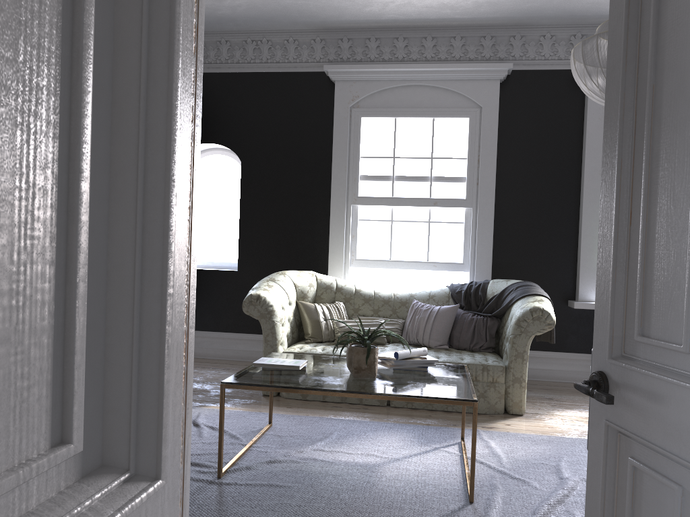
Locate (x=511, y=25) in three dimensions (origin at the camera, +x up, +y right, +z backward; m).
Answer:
(2.69, 1.82, -6.55)

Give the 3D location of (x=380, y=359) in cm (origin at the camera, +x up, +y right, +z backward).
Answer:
(-61, 24, -407)

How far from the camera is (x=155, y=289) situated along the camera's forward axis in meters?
0.67

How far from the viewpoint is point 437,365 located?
420 cm

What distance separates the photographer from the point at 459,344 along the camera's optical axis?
18.8 feet

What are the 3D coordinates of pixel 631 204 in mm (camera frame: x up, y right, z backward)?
(172, 744, -1551)

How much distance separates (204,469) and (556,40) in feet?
18.8

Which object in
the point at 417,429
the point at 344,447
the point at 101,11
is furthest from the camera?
the point at 417,429

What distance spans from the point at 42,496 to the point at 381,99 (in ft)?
21.9

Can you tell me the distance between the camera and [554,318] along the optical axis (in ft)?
16.6

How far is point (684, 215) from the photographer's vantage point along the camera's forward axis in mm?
1351

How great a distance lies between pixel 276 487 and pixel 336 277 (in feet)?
11.1

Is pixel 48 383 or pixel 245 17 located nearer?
pixel 48 383

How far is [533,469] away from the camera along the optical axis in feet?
12.4

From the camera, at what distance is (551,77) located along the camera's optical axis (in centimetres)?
662

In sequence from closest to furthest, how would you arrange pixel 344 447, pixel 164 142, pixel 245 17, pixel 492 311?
pixel 164 142 < pixel 344 447 < pixel 492 311 < pixel 245 17

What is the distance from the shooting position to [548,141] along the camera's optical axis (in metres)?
6.64

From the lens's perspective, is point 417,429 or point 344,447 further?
point 417,429

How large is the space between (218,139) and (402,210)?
2386mm

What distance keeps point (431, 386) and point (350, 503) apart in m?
0.81

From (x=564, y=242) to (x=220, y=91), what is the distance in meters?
4.38

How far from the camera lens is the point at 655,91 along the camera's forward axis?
1.47 meters

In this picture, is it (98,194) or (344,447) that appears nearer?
(98,194)
